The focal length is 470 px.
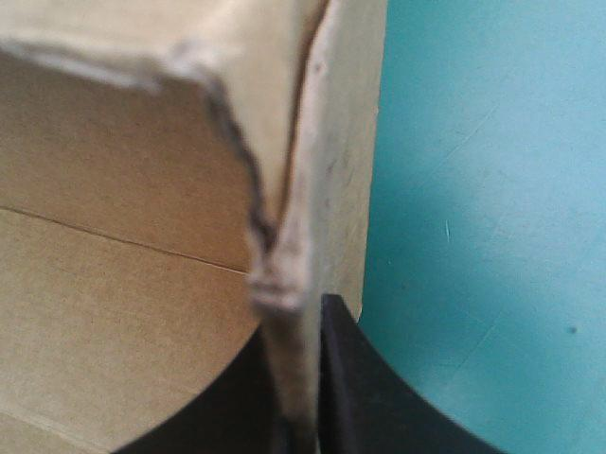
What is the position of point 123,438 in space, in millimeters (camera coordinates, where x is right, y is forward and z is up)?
(-76, 201, -100)

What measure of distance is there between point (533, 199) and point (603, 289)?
53 millimetres

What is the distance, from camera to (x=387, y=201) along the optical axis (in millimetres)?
272

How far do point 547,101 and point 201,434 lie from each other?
0.823ft

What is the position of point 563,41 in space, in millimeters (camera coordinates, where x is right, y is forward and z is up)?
(140, 253, 88)

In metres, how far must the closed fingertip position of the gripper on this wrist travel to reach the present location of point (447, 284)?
0.151

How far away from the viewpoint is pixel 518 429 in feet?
0.749

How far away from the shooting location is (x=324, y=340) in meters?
0.095

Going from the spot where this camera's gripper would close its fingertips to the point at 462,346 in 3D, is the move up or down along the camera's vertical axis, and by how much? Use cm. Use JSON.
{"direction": "down", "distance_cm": 4.1}

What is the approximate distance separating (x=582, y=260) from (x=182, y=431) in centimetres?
22.6

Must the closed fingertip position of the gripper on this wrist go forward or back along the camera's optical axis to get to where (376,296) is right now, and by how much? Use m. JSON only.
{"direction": "forward", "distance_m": 0.142}

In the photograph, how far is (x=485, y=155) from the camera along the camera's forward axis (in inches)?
10.08

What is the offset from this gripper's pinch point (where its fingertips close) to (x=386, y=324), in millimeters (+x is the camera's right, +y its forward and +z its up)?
(46, 138, -34)

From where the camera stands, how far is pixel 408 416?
6.9cm

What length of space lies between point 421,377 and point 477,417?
3.1 cm

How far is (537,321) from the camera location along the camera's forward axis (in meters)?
0.233

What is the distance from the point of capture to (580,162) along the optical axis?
23.8cm

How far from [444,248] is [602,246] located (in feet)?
0.239

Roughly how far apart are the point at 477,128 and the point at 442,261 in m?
0.076

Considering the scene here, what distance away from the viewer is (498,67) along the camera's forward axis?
0.263 meters

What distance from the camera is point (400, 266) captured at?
0.263 meters

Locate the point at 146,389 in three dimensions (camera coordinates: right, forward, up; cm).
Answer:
(-6.7, 20.3, -8.0)
